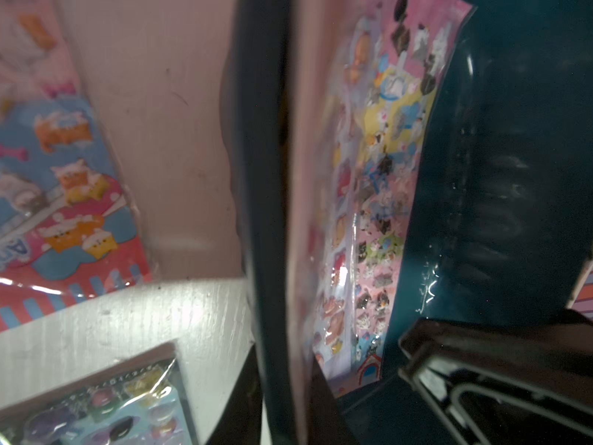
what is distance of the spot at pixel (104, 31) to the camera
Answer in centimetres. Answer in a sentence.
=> The z-distance from the camera to the spot at pixel (104, 31) is 6.6 cm.
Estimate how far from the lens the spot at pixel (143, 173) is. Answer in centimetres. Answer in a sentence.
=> The estimated depth of the spot at pixel (143, 173) from the camera is 8.2 cm.
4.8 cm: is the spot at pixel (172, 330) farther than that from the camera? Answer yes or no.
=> yes
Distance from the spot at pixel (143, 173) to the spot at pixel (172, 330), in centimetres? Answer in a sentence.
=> As the crow flies, the spot at pixel (172, 330) to the spot at pixel (143, 173) is 6.4 cm.
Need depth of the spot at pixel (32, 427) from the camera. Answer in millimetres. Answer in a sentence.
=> The spot at pixel (32, 427) lies at roughly 87 mm from the camera.
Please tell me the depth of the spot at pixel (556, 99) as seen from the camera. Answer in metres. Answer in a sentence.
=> The camera is separated from the spot at pixel (556, 99) by 0.123 m.
